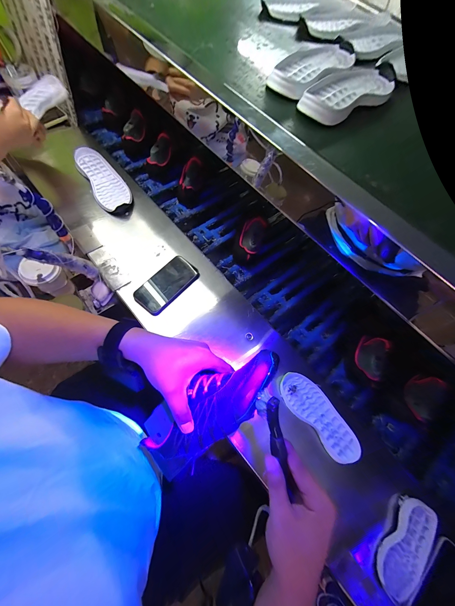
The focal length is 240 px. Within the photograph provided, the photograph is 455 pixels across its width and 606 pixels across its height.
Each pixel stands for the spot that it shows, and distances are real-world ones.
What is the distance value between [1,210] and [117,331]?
0.664 meters

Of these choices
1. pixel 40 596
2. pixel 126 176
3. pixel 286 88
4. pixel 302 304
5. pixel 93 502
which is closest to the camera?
pixel 40 596

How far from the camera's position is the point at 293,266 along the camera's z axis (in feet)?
2.472

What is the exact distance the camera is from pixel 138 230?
684 mm

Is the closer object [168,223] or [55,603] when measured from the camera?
[55,603]

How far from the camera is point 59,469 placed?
9.87 inches

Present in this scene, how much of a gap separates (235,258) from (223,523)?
663 millimetres

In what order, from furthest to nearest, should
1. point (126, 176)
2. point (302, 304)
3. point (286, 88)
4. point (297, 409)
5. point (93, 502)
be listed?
point (126, 176) → point (302, 304) → point (297, 409) → point (286, 88) → point (93, 502)

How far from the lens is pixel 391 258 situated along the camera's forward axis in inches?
20.16

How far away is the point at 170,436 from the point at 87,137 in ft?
3.608

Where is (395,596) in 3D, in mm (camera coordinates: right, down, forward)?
(286, 500, 407)

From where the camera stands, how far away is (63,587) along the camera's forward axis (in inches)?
7.72

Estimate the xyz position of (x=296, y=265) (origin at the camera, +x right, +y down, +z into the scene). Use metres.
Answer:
(0.220, -0.118, 0.758)

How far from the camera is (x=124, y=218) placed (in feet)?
2.306

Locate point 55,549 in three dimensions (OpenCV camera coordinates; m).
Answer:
(-0.148, 0.212, 0.206)

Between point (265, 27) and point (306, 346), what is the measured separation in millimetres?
769

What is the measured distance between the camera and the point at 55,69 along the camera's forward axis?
753 millimetres

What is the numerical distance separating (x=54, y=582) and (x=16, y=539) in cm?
4.8

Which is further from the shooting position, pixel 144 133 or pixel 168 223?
pixel 144 133

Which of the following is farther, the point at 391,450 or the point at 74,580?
the point at 391,450

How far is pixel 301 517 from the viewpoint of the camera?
0.263 m

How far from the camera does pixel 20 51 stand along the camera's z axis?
868mm

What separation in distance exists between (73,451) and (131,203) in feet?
2.105
